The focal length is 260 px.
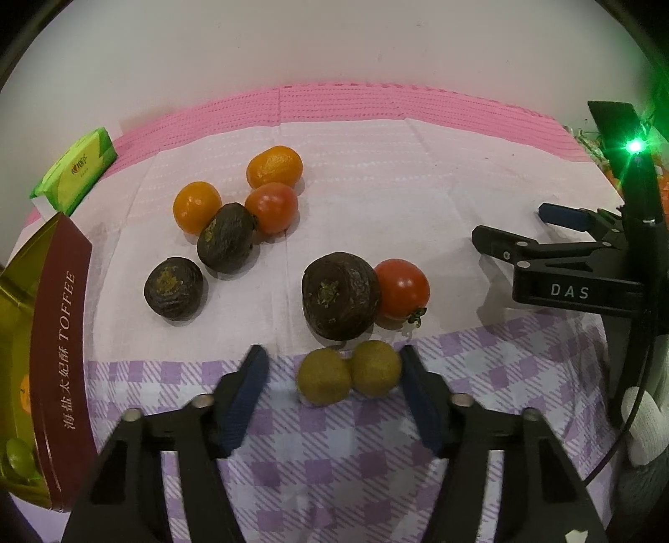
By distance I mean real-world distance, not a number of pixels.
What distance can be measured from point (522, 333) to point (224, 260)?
18.2 centimetres

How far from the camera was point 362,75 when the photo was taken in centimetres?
30.7

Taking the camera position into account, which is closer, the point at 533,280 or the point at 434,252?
the point at 533,280

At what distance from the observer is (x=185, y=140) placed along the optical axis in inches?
9.33

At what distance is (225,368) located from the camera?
11.7 cm

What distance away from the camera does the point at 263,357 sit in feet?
0.364

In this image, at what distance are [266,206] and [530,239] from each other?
15.6cm

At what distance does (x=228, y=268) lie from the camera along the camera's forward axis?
0.137 m

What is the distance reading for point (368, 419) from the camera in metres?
0.107

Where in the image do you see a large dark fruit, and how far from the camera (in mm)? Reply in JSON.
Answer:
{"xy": [341, 297], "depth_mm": 105}

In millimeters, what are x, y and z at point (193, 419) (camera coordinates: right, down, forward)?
(-44, 43, 65)

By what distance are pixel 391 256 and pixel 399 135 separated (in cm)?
15.9

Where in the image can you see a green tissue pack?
(77, 169)

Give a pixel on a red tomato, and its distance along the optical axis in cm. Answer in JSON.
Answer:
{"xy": [402, 288], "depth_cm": 11.2}

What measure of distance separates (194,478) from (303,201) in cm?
16.9

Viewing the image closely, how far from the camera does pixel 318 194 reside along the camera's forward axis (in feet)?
0.586

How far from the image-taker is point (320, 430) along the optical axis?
0.343 feet

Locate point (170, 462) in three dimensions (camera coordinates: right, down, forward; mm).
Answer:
(-83, 92, 88)

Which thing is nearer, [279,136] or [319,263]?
[319,263]

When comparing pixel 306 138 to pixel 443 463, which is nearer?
pixel 443 463
